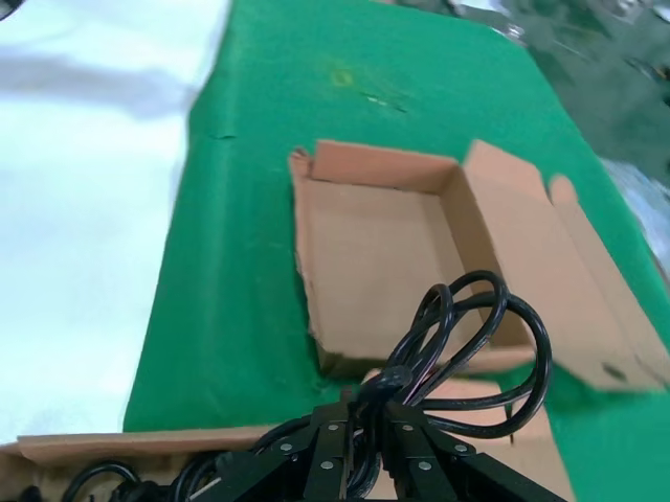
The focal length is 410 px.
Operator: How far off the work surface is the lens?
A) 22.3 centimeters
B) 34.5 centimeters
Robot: B
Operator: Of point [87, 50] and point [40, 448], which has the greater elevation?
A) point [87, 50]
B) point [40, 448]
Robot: B
